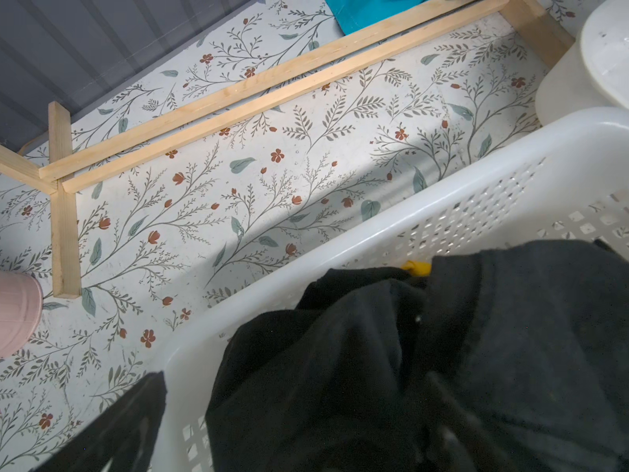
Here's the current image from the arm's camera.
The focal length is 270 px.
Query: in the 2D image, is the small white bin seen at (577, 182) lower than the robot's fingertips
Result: No.
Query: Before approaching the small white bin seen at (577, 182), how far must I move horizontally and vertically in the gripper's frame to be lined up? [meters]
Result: 0.202 meters right / 0.035 meters up.
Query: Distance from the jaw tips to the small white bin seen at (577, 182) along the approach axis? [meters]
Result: About 0.120 meters.
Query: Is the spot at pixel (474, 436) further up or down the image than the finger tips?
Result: Down.
